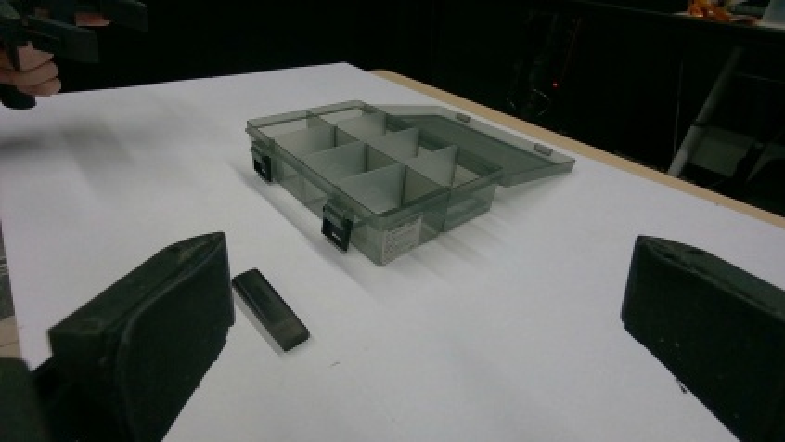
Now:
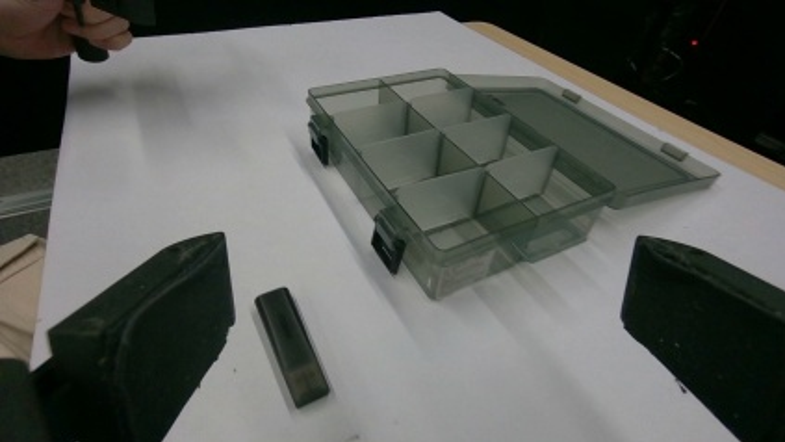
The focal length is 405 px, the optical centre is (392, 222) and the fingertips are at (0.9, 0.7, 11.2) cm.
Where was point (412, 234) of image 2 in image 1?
[357, 213]
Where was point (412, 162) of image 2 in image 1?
[346, 165]
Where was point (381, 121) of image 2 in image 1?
[313, 140]
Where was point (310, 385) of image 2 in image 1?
[293, 332]
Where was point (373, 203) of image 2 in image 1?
[318, 204]
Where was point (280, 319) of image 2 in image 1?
[256, 290]
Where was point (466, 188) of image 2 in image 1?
[392, 179]
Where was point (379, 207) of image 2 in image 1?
[324, 201]
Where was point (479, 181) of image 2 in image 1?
[402, 172]
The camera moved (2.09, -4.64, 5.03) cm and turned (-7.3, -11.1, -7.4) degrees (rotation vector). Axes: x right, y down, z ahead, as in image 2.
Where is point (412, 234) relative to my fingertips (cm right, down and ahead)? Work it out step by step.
Same point in image 1: (357, 213)
Lens distortion: small
Without the rotation = (357, 213) rotated by (7.3, 11.1, 7.4) degrees = (441, 161)
Shift in y = 161 - 234 = -73 px
Pixels from centre = 161 - 222 = -61 px
Depth = (focal length · move down - pixels from centre · move ahead) / shift = (405 · (-4.64) - (-61) · 5.03) / (-73) = (-1879.2 - (-306.83)) / (-73) = -1572.37 / (-73) = 21.5 cm
Right of the camera = (x - centre x) · depth / focal length = (412 - 392) · 21.5 / 405 = 1.1 cm
Down from the camera = (y - centre y) · depth / focal length = (234 - 222) · 21.5 / 405 = 0.6 cm
Offset = (right, down, depth) - fingertips = (1.1, 0.6, 21.5) - (0.9, 0.7, 11.2) = (0.2, -0.1, 10.3) cm
If I closed now, would that point be between the fingertips? no
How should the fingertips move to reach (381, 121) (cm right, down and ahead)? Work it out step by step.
Same point in image 1: (313, 140)
Lens distortion: small
Without the rotation = (313, 140) rotated by (7.3, 11.1, 7.4) degrees = (406, 82)
Shift in y = 82 - 121 = -39 px
Pixels from centre = 82 - 222 = -140 px
Depth = (focal length · move down - pixels from centre · move ahead) / shift = (405 · (-4.64) - (-140) · 5.03) / (-39) = (-1879.2 - (-704.2)) / (-39) = -1175 / (-39) = 30.1 cm
Right of the camera = (x - centre x) · depth / focal length = (381 - 392) · 30.1 / 405 = -0.8 cm
Down from the camera = (y - centre y) · depth / focal length = (121 - 222) · 30.1 / 405 = -7.5 cm
Offset = (right, down, depth) - fingertips = (-0.8, -7.5, 30.1) - (0.9, 0.7, 11.2) = (-1.7, -8.2, 18.9) cm
If I closed now, would that point be between the fingertips? no
